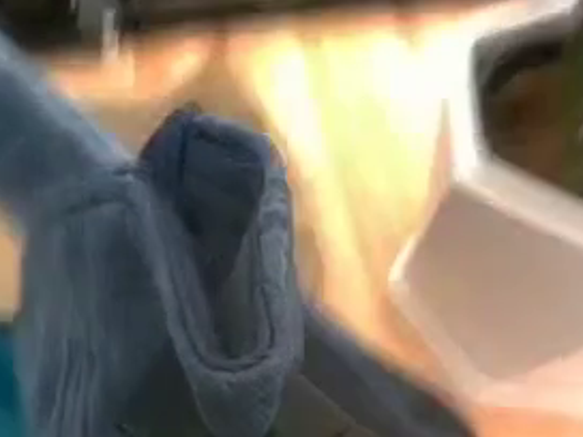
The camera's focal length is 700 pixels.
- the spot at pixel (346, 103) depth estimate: 476 millimeters.
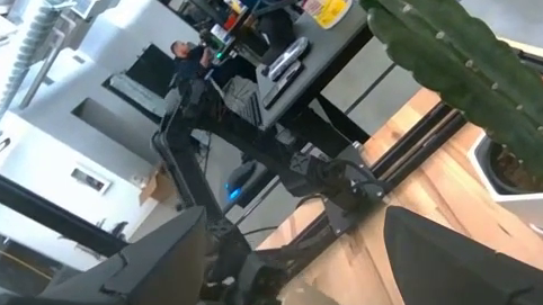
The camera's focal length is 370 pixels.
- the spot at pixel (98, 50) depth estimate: 5276 millimeters.
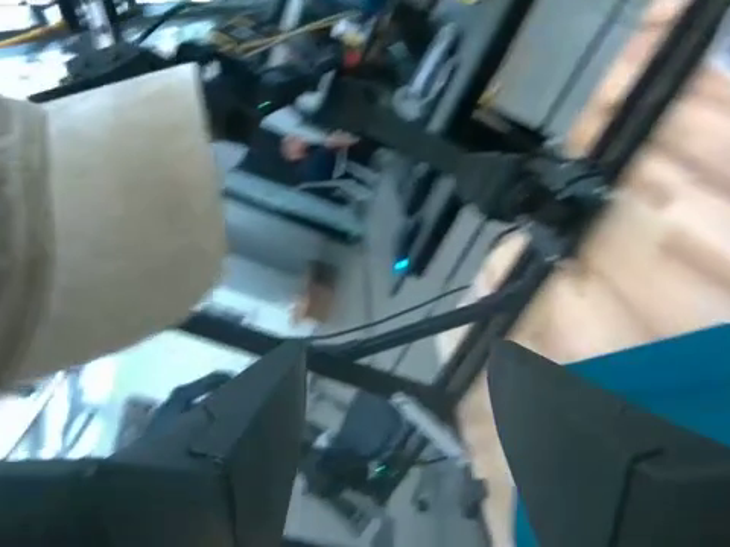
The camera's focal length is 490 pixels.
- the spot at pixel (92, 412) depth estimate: 4815 millimeters.
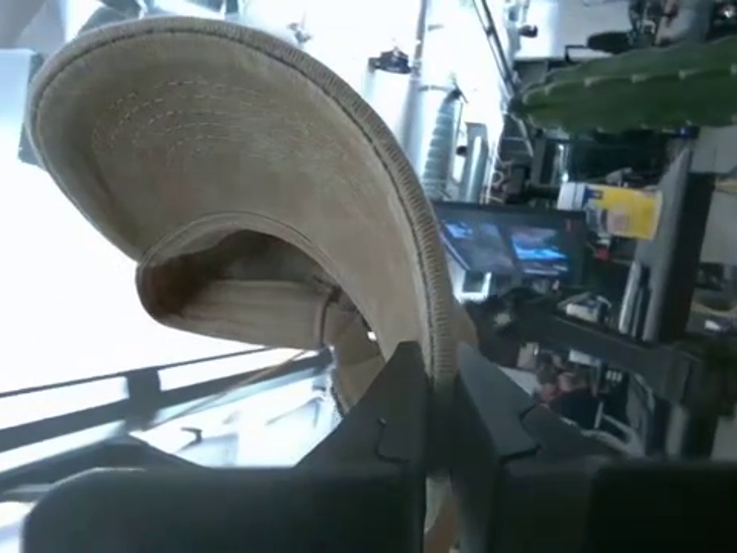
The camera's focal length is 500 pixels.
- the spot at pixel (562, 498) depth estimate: 47 millimeters.
